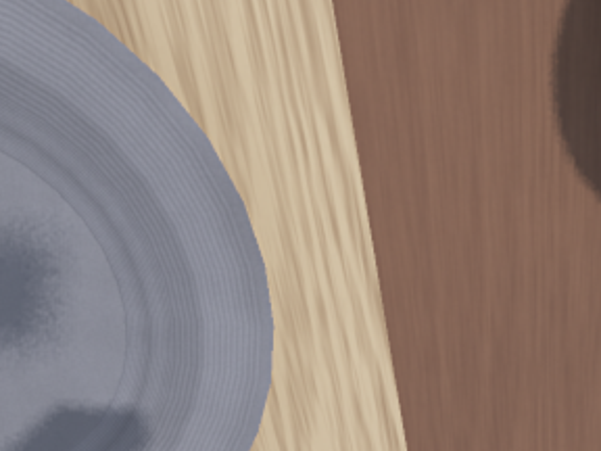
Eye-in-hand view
Q: Need to know if point (324, 406) is further from the camera than point (366, 88).
A: yes
Q: Which one is closer up, point (522, 337) or point (243, 105)?
A: point (243, 105)
Q: Tell me how far into the scene point (130, 374) sits, measured from the camera. Round it. Spell it out.
A: seventeen centimetres
Q: More than 25 centimetres between the camera and point (430, 59)?
A: no
Q: Report the depth value at point (318, 314). Round it. Spell it out.
A: seventeen centimetres
Q: Estimate how far point (318, 314) lies from point (366, 88) in the physical scene. Round it. Spell it out.
A: six centimetres
Q: Next, the distance between point (243, 105) and point (522, 337). Round it. Spell it out.
A: eleven centimetres
